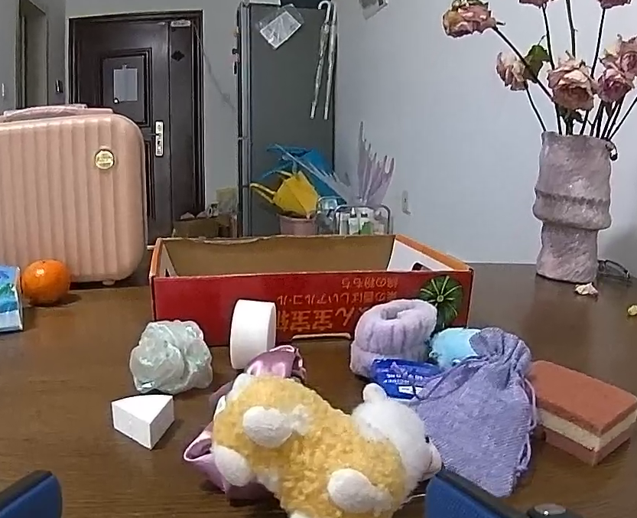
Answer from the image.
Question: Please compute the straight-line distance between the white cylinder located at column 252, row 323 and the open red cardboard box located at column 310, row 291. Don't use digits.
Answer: Ten centimetres

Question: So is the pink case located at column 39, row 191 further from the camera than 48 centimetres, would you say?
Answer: Yes

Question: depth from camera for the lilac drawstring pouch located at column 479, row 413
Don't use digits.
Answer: Thirty-three centimetres

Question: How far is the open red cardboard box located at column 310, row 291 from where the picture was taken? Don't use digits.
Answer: Fifty-four centimetres

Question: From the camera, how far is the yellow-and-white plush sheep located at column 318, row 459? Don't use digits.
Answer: Twenty-five centimetres

